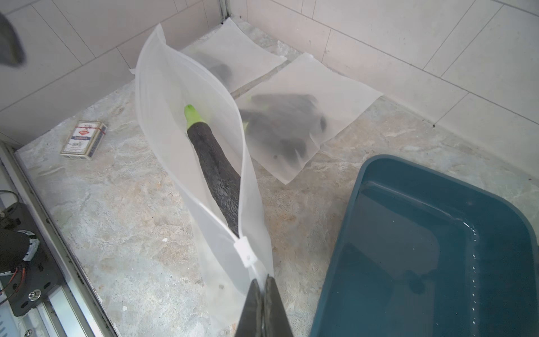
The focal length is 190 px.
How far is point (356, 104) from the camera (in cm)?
47.5
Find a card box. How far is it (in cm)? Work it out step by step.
Pixel: (83, 140)
Edge pixels: (73, 158), (95, 121)
Size in the image = sqrt((95 - 73)**2 + (158 - 121)**2) = 43 px
True size ~ 9.4 cm
Depth = focal length * true size / size in the image = 190 * 9.4 / 43 = 41.5 cm
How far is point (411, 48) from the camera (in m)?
0.40
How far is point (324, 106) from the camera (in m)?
0.47
